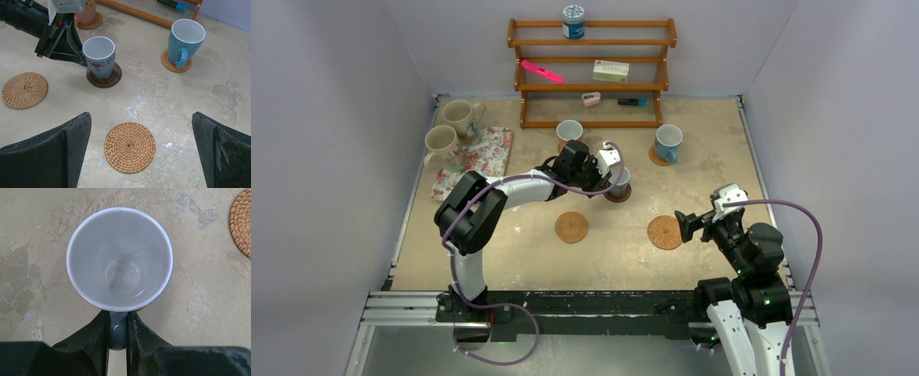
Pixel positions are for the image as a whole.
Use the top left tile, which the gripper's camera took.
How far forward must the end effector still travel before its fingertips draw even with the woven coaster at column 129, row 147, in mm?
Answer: The woven coaster at column 129, row 147: 63 mm.
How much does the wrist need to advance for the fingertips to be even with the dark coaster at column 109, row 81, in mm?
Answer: About 221 mm.
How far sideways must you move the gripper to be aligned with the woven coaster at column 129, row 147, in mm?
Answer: 27 mm left, approximately.
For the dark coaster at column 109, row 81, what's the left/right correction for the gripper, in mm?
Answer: Around 84 mm left.
